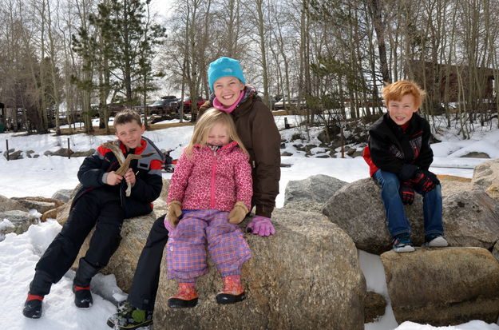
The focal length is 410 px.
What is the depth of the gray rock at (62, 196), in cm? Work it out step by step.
Edges: (52, 195), (70, 195)
Actual size ~ 31.7 cm
Size in the image = 70 - 52 = 18 px
Depth = focal length * actual size / size in the image = 410 * 31.7 / 18 = 722.1 cm
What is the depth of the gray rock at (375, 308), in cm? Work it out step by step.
Edges: (371, 290), (371, 322)
Actual size ~ 23.7 cm
Size in the image = 322 - 290 = 32 px
Depth = focal length * actual size / size in the image = 410 * 23.7 / 32 = 303.7 cm
